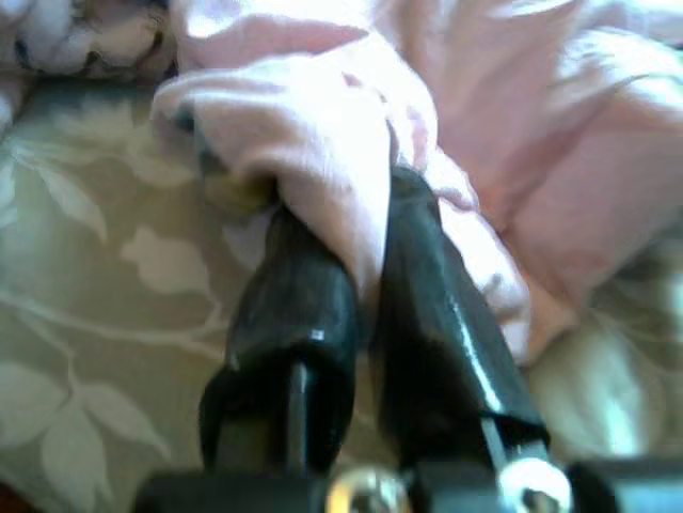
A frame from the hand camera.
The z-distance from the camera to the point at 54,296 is 15 centimeters.
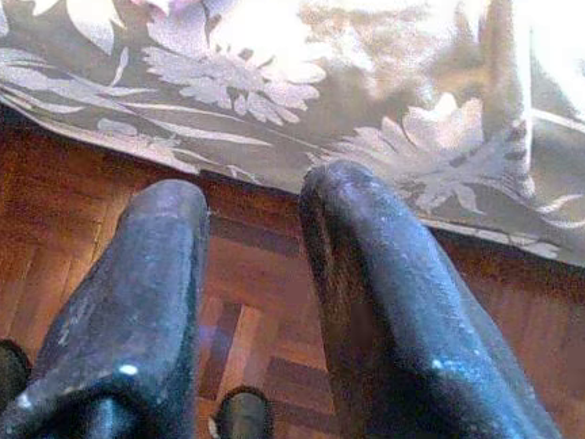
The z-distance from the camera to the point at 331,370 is 8 centimeters.
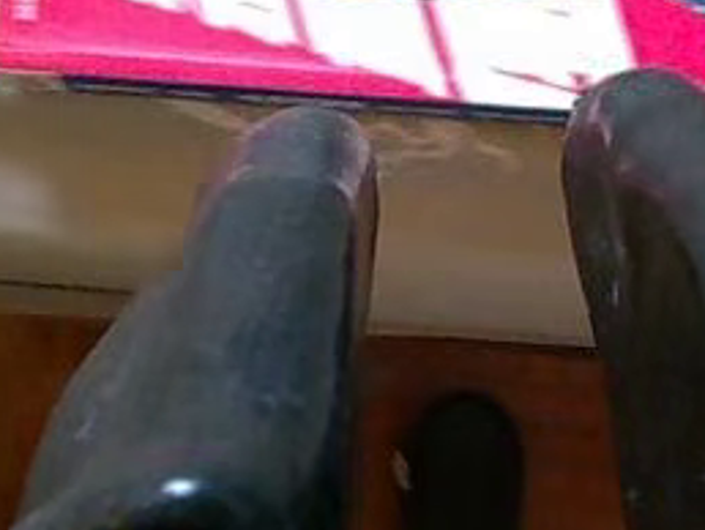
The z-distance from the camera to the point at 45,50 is 26 centimeters.
